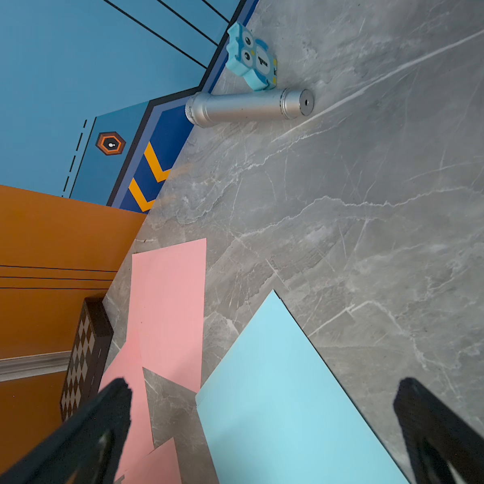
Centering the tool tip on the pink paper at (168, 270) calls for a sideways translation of 18 centimetres left.
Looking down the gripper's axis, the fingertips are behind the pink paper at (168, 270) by 36 centimetres.
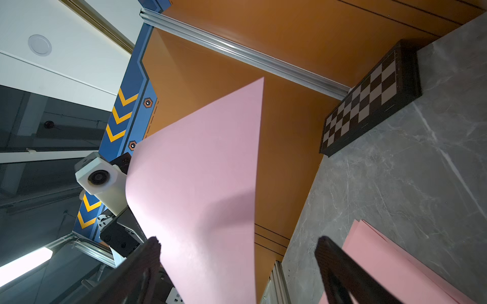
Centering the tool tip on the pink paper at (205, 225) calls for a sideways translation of 2 centimetres left.
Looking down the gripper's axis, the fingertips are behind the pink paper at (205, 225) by 2 centimetres.
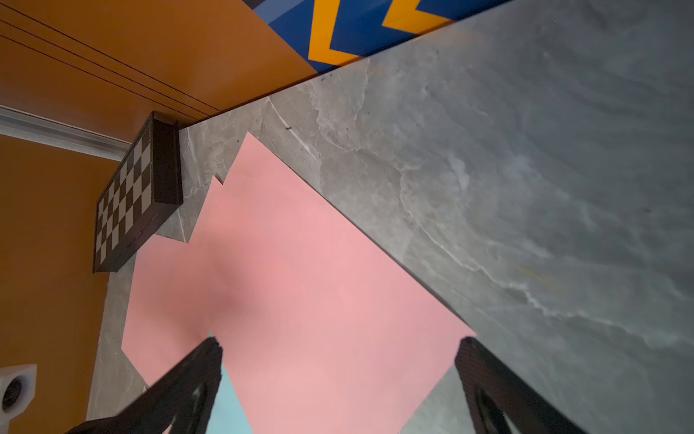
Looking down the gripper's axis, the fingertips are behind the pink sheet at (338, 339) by 7 centimetres.
